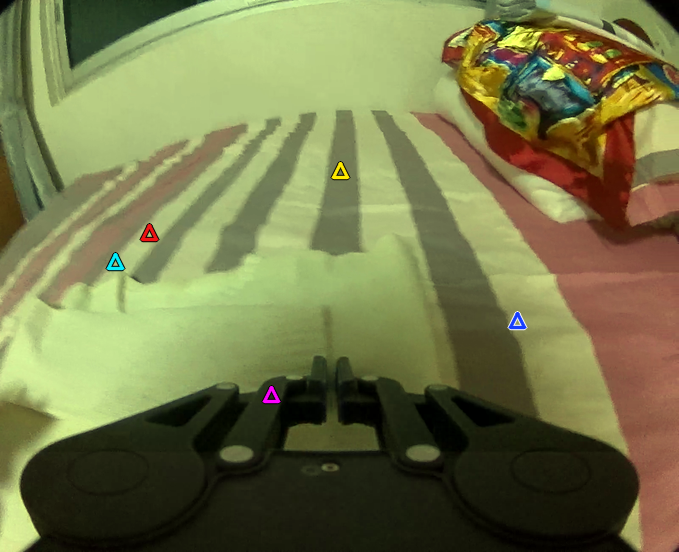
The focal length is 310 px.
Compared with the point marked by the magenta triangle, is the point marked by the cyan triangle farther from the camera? yes
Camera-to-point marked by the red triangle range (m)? 0.39
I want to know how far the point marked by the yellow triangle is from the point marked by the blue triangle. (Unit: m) 0.35
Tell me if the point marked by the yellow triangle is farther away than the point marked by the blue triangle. yes
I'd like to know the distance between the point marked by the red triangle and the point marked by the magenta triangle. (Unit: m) 0.40
